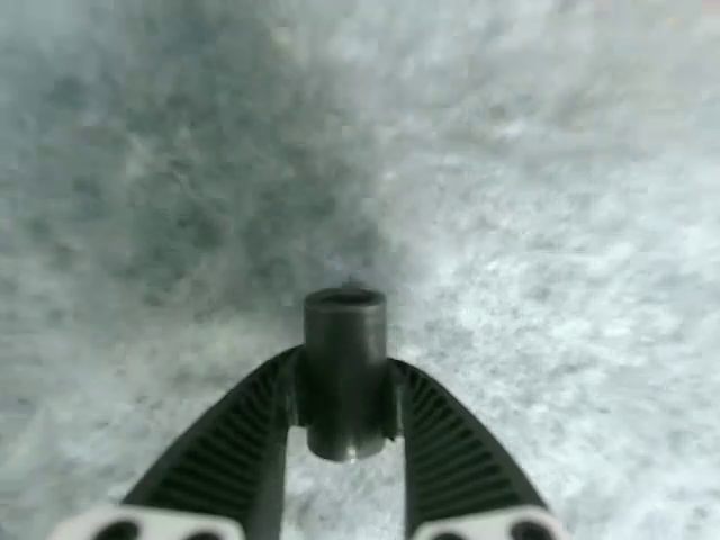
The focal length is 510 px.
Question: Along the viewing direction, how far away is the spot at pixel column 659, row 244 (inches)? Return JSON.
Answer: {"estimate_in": 5.5}

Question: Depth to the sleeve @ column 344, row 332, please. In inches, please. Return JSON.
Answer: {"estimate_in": 4.4}

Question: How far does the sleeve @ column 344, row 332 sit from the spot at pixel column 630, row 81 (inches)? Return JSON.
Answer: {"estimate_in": 3.9}

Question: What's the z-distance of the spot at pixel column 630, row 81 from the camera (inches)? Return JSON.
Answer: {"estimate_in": 5.2}

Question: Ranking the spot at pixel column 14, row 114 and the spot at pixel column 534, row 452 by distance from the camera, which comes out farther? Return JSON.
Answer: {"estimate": "spot at pixel column 534, row 452"}

